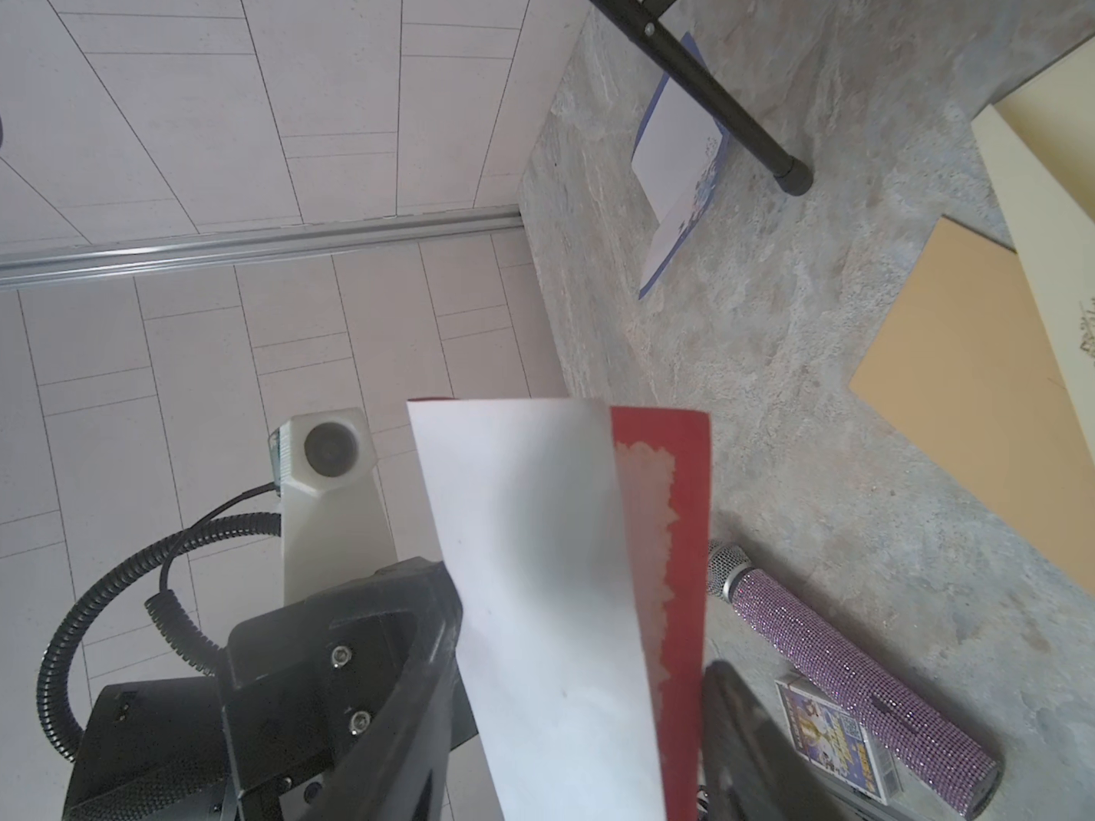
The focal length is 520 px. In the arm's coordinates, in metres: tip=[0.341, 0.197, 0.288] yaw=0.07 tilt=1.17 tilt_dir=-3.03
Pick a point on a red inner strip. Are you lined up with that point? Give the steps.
Red inner strip: at (679, 539)
Where the gripper would land if lowered straight down: (576, 680)
Error right in the image ≈ 0.002 m
Error up in the image ≈ 0.028 m
Image right, in the arm's axes = (cos(yaw), sin(yaw)) = (cos(0.07), sin(0.07)) = (0.998, 0.070)
Image up, in the arm's axes = (-sin(yaw), cos(yaw)) = (-0.070, 0.998)
Move = error right × image right + error up × image up = 0.002 × (0.998, 0.070) + 0.028 × (-0.070, 0.998) = (0.000, 0.028) m
Goal = tip + move = (0.341, 0.197) + (0.000, 0.028) = (0.341, 0.225) m
Length of the move = √(0.000² + 0.028²) = 0.028 m
Lined up (within 0.02 m)? 0.028 ≥ 0.02, so no
